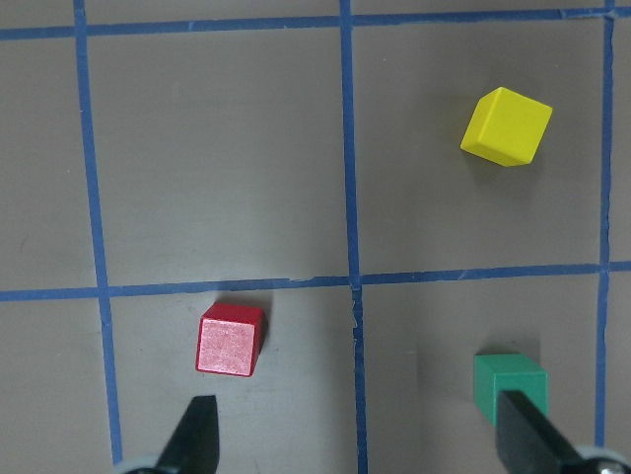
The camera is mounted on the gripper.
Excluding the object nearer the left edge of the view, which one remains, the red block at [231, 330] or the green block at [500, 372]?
the green block
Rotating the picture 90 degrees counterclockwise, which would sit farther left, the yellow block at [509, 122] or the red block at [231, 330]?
the yellow block
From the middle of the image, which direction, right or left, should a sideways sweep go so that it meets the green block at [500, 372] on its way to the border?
right
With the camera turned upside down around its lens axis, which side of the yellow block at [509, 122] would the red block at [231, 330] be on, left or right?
right
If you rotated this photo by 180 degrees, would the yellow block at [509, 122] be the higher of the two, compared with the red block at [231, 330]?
no
